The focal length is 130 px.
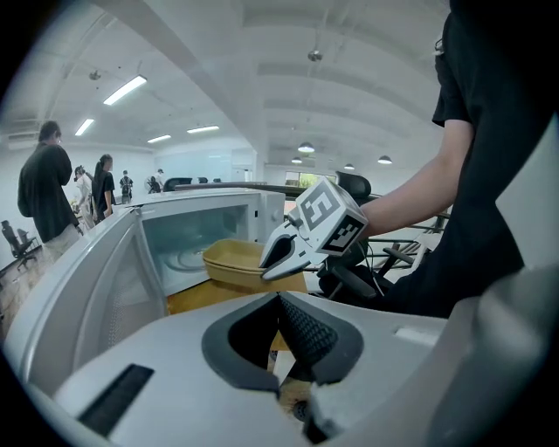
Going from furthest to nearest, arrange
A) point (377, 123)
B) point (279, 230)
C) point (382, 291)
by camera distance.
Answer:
point (377, 123)
point (382, 291)
point (279, 230)

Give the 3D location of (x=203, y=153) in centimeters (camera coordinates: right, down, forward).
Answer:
(-288.0, -268.6, 425.6)

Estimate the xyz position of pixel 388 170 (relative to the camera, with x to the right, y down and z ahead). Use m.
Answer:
(4.658, -2.270, 4.452)

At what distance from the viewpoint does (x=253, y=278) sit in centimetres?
24.5

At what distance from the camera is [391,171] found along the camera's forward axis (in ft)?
14.275

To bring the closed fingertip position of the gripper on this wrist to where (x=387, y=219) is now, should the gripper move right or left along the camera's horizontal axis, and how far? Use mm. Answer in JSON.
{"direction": "right", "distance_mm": 173}

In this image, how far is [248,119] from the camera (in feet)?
8.434

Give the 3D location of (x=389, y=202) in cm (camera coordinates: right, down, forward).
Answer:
(18.6, -3.5, 18.4)

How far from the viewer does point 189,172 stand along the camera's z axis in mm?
4400

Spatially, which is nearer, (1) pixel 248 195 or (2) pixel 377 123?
(1) pixel 248 195

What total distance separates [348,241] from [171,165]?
6.346m

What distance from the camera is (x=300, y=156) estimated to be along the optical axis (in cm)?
506.6

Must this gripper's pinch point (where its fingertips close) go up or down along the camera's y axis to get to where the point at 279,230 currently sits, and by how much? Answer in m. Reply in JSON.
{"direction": "up", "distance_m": 0.041}

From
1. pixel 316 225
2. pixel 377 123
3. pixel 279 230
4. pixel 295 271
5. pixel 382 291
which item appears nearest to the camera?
pixel 316 225

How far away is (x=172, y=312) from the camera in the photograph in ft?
0.784

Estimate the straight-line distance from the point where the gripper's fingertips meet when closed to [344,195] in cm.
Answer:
12.9

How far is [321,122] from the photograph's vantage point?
3485mm

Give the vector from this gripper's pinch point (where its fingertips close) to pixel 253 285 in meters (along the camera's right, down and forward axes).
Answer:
(-0.060, 0.075, 0.144)

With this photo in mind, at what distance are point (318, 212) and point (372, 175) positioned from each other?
6.793 meters

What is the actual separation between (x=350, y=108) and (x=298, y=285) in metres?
4.560

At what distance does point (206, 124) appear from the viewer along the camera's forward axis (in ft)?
11.076

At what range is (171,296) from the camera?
278 millimetres

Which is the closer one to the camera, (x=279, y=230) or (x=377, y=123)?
(x=279, y=230)

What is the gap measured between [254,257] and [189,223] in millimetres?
360

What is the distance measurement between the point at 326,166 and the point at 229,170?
13.294 feet

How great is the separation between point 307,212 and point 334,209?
43 mm
